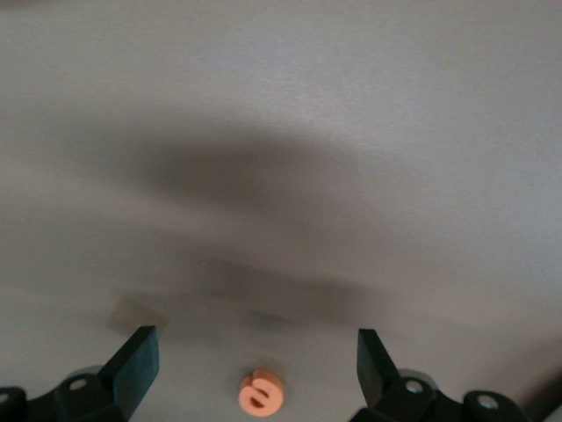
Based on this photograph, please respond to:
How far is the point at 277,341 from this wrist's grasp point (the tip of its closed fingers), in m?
0.037

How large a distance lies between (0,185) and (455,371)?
0.899 feet

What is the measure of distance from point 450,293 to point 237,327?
12.2cm

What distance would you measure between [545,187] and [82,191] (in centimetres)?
24.2

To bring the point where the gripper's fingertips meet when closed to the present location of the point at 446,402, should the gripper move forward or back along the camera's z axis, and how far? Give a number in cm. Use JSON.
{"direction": "back", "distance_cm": 6.0}

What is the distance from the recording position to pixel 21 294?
0.618 ft

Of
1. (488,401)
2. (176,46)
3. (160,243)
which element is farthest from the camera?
(160,243)

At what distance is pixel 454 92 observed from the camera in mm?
164

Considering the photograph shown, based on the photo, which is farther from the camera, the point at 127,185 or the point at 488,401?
the point at 127,185

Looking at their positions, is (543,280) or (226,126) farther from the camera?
(543,280)

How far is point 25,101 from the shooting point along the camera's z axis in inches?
6.46

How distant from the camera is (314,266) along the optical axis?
0.186m

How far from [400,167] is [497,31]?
0.076 meters

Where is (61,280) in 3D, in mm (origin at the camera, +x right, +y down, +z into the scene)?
(-123, 37, 187)

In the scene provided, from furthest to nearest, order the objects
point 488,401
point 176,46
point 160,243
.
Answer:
point 160,243 → point 176,46 → point 488,401

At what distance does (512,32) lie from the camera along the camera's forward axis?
15.8 cm

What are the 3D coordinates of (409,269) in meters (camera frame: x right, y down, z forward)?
(0.070, 0.031, 0.187)

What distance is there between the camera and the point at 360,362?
14.1 cm

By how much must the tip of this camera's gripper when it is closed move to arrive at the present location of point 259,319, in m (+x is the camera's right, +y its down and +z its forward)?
(-0.003, 0.001, 0.030)

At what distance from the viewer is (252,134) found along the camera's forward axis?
16.8cm

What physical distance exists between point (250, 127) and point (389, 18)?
8.2cm

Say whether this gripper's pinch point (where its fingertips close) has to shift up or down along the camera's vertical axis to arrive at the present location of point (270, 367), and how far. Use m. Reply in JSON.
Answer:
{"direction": "down", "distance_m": 0.033}

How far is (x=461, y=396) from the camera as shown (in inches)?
8.14

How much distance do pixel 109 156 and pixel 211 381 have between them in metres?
0.141

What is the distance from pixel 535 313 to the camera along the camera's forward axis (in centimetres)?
19.4

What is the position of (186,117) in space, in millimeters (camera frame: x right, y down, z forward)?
(-47, -47, 166)

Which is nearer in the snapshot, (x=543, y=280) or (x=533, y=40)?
(x=533, y=40)
